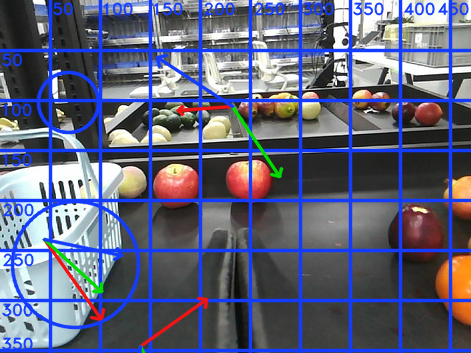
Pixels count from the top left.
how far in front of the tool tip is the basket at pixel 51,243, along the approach Approx. 9.0in.
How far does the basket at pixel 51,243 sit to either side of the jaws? 7.3in to the left.
